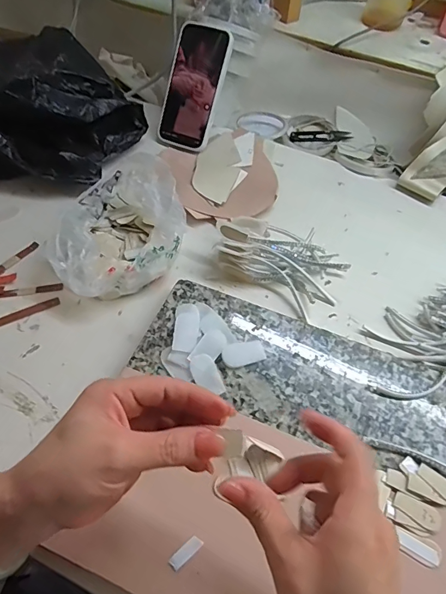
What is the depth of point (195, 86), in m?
0.607
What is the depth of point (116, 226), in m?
0.464
